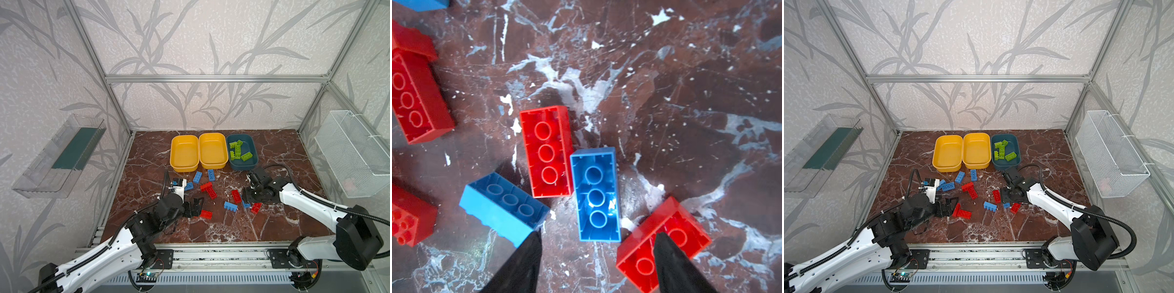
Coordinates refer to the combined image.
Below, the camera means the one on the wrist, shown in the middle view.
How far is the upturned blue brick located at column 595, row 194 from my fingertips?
5cm
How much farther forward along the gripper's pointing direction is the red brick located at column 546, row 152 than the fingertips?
6cm
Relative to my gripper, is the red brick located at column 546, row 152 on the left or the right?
Left
